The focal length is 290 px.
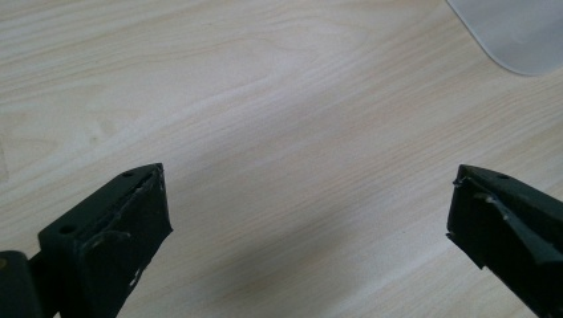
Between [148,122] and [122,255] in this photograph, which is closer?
[122,255]

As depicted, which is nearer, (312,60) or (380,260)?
(380,260)

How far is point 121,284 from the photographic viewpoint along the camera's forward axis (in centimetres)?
7.0

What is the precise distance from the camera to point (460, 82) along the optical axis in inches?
6.81

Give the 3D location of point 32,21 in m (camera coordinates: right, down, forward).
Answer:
(-0.138, -0.076, 0.158)

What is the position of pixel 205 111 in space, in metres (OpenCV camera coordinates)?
(-0.041, -0.025, 0.153)

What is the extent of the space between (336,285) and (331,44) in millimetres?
134

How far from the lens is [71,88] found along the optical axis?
150 mm

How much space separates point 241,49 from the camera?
0.165 meters

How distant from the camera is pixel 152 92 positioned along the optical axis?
0.153 m

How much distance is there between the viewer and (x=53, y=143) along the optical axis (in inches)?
5.57

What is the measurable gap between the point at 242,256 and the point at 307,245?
0.103ft

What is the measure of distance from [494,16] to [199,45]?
0.631 feet

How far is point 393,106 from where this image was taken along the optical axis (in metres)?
0.164

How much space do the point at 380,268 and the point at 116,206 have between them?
120 mm

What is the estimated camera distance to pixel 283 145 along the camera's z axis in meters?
0.152

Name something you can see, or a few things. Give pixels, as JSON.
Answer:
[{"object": "clear box", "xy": [521, 31]}]

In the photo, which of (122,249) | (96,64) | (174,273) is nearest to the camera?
(122,249)
